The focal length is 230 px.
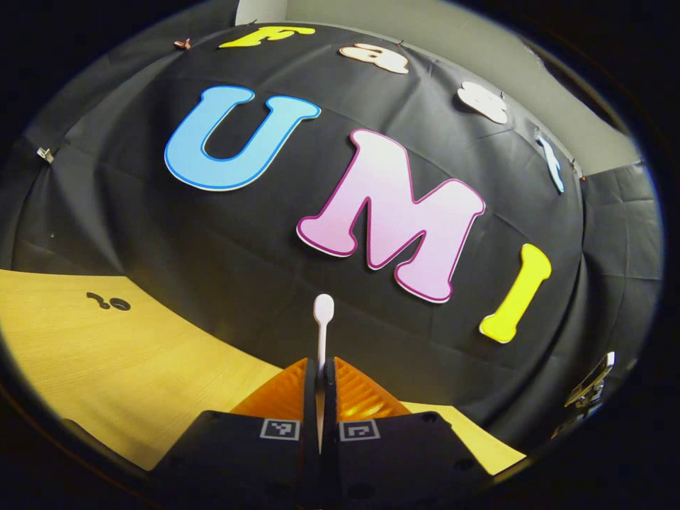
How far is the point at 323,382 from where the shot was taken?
110 mm

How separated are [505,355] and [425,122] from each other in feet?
2.458

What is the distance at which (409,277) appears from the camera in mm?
443

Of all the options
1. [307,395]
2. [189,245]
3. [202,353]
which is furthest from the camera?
[189,245]

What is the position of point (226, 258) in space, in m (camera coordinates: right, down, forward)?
(-0.226, 0.006, 0.412)

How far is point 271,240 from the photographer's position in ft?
1.369

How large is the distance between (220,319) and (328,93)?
0.648m

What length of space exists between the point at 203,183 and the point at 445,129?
1.924 ft

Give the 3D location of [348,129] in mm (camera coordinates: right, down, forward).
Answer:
(24, -307, 424)

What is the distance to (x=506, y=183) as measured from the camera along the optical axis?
0.472 metres

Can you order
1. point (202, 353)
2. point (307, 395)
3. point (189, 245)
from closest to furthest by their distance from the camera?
point (307, 395) < point (202, 353) < point (189, 245)

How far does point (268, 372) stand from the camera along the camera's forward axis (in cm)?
40.4

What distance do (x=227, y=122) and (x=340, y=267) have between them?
17.59 inches

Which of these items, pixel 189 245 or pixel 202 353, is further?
pixel 189 245

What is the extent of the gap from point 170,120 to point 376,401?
2.317 feet

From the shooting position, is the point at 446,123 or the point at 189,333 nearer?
the point at 189,333

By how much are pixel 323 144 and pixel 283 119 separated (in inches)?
4.53

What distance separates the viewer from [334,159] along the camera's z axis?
42.2 cm

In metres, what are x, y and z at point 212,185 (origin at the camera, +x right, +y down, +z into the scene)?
(-0.254, -0.164, 0.389)

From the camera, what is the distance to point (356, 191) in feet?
1.403

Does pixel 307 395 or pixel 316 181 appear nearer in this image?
pixel 307 395

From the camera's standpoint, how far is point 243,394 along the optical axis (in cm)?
29.0

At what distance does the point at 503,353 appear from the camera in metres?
0.474
